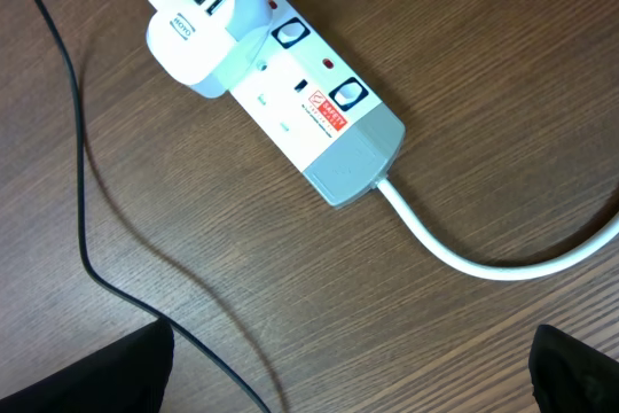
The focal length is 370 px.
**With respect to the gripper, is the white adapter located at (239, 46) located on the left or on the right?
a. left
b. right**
a

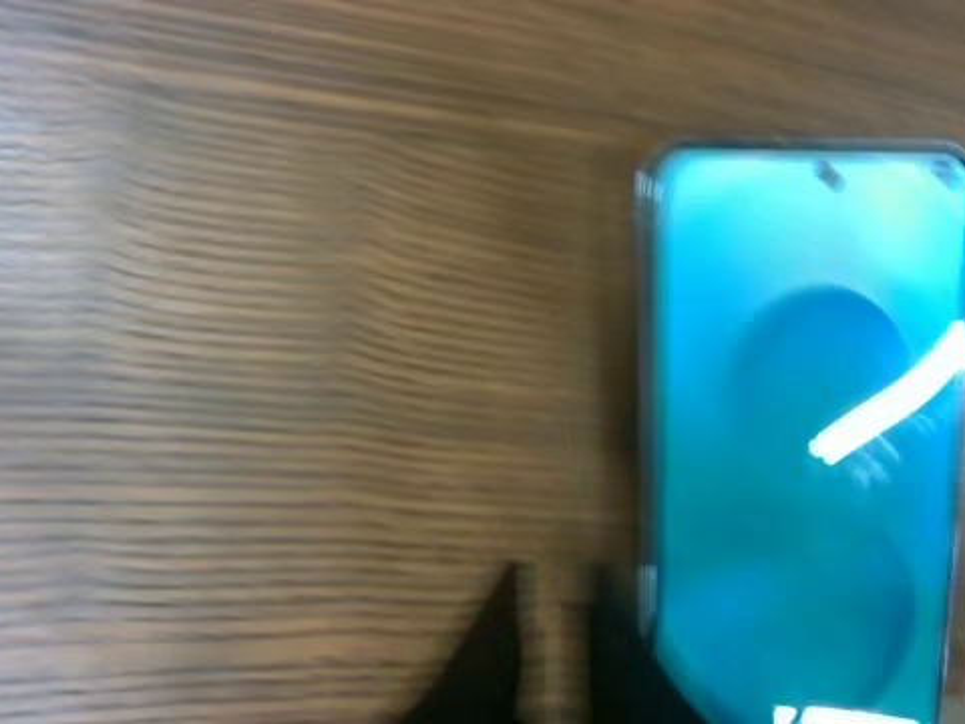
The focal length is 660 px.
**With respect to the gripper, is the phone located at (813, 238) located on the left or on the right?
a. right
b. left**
a

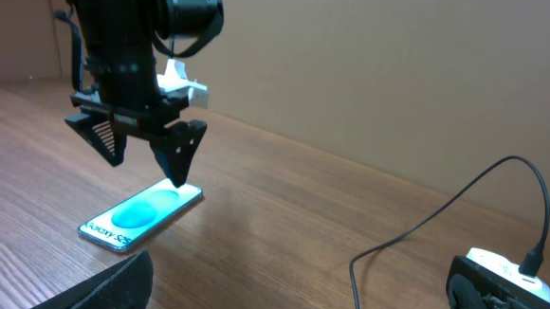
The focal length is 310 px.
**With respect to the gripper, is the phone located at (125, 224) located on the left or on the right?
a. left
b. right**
a

